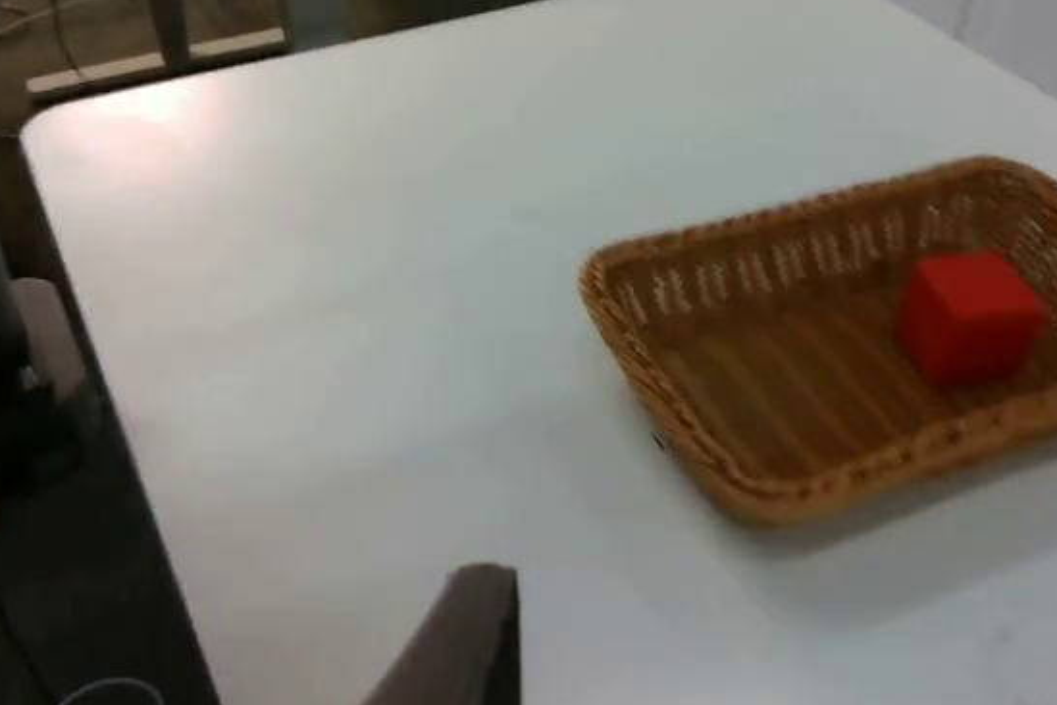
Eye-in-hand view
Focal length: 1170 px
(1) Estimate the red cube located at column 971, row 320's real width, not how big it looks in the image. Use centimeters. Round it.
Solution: ~7 centimeters
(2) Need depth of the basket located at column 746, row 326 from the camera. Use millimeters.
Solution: ~655 millimeters
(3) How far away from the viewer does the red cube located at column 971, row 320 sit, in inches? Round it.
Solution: ~23 inches
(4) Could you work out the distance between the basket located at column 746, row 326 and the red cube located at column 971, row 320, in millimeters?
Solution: ~122 millimeters
